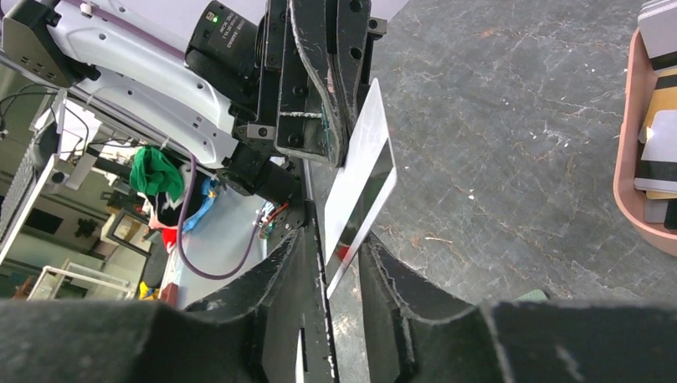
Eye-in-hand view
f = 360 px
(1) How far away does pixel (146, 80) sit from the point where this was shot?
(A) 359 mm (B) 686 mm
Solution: (A)
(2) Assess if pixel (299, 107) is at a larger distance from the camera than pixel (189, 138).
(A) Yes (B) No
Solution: (B)
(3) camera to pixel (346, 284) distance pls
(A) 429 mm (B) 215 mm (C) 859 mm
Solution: (A)
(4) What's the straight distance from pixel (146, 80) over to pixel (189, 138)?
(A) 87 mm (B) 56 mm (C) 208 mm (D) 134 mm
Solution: (D)
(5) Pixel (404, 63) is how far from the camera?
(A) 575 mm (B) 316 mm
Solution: (A)
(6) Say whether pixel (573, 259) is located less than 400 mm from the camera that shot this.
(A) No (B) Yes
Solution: (B)
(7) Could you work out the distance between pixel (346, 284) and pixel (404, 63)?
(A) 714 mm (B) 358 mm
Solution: (B)
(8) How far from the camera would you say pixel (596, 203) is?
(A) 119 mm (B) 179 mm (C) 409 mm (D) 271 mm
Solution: (D)
